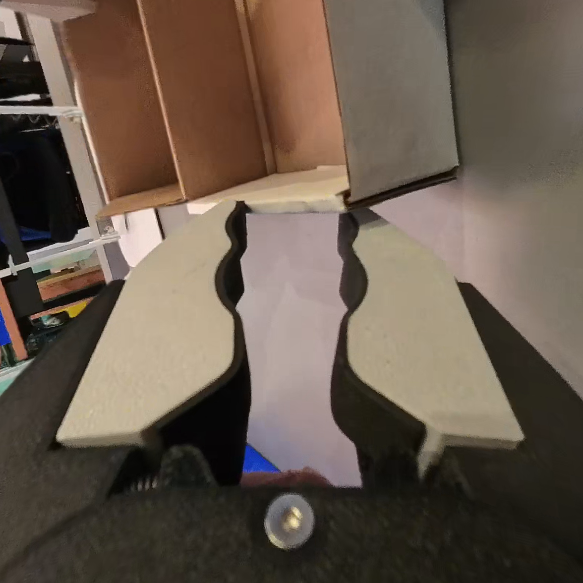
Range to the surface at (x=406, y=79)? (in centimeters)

11 cm

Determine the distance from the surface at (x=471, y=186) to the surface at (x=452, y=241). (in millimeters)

22 mm

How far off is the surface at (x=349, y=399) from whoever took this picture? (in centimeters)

7 cm

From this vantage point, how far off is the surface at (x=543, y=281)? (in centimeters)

13 cm

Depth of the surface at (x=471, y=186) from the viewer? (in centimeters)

13 cm

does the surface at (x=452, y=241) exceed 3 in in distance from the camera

yep

